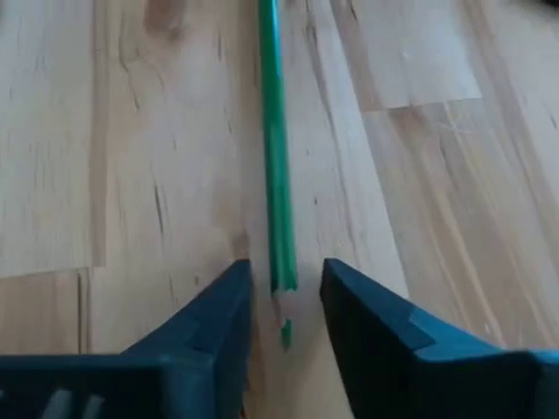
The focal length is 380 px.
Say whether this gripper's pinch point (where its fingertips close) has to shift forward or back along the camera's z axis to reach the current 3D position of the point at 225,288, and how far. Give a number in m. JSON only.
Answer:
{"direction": "back", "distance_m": 0.027}

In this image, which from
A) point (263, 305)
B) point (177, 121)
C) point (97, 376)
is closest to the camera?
point (97, 376)

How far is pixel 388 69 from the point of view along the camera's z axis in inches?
5.45

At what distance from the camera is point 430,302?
0.110 metres

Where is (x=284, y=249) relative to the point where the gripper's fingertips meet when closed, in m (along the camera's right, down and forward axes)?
(-0.002, -0.007, 0.002)

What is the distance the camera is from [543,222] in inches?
4.68

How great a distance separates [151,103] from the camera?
131mm

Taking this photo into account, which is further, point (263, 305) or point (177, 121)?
point (177, 121)

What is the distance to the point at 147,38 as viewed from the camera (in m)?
0.141

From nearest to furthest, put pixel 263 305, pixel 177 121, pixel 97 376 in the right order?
pixel 97 376, pixel 263 305, pixel 177 121

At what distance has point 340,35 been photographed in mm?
144

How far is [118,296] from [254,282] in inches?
1.58

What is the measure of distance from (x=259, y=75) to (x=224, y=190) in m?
0.047

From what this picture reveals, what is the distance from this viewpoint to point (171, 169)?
0.122m

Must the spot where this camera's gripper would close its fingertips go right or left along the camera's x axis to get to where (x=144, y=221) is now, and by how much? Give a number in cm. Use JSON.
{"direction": "left", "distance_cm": 4.6}

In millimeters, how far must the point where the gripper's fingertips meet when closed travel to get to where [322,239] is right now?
14

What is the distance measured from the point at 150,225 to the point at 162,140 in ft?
0.100

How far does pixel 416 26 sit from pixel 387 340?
0.126 meters

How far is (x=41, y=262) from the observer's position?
0.362 feet

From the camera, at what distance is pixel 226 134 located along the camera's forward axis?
127 millimetres

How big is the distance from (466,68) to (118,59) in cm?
12.8

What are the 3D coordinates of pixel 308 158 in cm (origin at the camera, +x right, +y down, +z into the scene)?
(0.9, -1.7, 12.5)

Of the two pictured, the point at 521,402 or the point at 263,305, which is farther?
the point at 263,305

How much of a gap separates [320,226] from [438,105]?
6.1 cm

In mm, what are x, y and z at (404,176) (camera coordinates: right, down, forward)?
(40, -11, 123)

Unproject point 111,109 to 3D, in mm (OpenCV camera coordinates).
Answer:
(-60, -35, 130)
